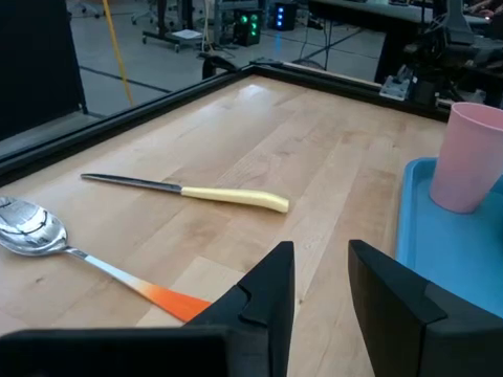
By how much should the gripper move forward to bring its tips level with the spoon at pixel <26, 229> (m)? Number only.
0.130
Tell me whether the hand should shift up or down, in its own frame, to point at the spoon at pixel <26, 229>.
down
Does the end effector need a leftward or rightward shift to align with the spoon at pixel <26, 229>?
left
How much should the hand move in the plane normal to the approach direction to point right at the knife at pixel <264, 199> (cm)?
3.3 left, 6.8 down
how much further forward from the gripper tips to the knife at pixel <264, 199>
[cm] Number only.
22.2
